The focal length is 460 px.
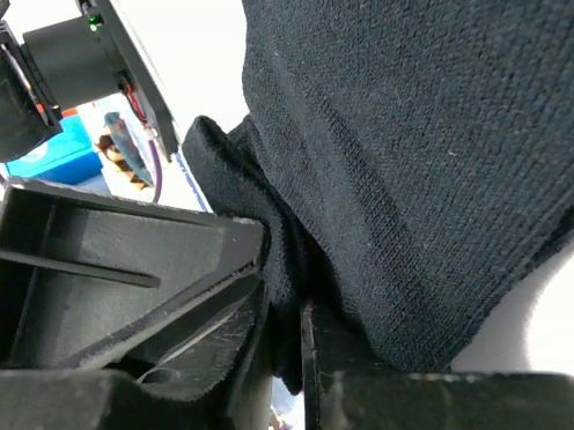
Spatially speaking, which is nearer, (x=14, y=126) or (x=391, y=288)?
(x=391, y=288)

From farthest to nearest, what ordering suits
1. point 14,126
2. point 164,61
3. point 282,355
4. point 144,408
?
point 14,126 > point 164,61 > point 282,355 > point 144,408

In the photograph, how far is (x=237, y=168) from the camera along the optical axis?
15.1 centimetres

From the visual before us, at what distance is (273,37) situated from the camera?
4.41 inches

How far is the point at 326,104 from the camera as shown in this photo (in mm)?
100

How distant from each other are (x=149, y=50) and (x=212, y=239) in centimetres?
20.2

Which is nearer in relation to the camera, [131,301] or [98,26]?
[131,301]

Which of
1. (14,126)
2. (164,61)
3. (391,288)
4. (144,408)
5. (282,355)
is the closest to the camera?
(144,408)

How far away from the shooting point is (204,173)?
15.7 centimetres

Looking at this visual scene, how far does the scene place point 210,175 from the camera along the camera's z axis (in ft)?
0.51

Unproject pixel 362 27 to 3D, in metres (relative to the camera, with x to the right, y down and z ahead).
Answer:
(0.013, -0.032, 0.079)

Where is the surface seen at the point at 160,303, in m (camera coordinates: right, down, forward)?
(-0.040, 0.028, 0.143)

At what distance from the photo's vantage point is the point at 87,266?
14.8cm

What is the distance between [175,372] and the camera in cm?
7.4

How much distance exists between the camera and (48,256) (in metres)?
0.15

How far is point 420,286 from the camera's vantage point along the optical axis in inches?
3.64

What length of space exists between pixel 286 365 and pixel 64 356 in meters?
0.07

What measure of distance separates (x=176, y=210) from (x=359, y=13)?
3.48 inches

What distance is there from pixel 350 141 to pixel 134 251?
0.08m

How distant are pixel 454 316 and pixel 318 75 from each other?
0.06 meters

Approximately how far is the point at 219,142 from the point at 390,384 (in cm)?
13.0

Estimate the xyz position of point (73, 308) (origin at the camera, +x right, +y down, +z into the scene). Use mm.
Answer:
(-70, 31, 151)

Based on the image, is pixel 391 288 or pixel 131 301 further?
pixel 131 301
